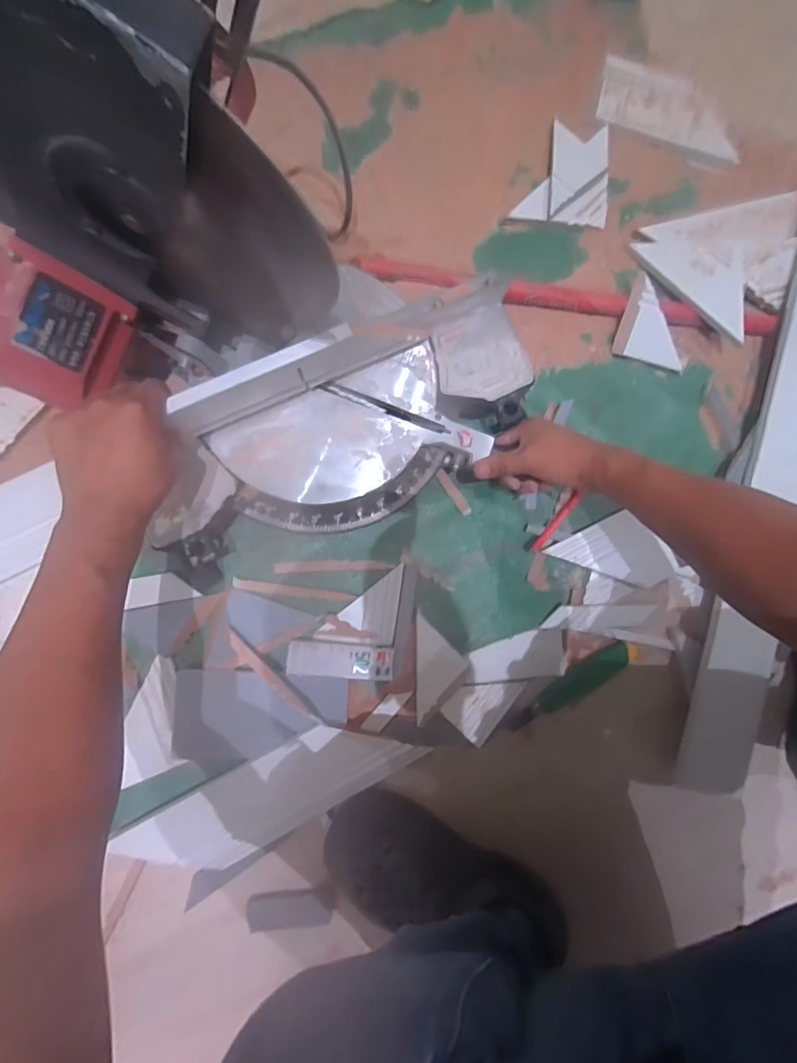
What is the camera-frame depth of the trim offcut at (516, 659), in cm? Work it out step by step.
Opposite edges: (469, 662), (564, 650)
Actual size across the view ≈ 11.8 cm
Size in the image = √((564 − 469)² + (662 − 650)²) = 96 px
Focal length ≈ 460 px
Distance = focal length × actual size ÷ size in the image = 460 × 11.8 ÷ 96 = 56.5 cm
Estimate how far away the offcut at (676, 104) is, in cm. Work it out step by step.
Opposite edges: (598, 101), (736, 150)
Actual size across the view ≈ 19.3 cm
Size in the image = √((736 − 598)² + (150 − 101)²) = 146 px
Distance = focal length × actual size ÷ size in the image = 460 × 19.3 ÷ 146 = 60.8 cm
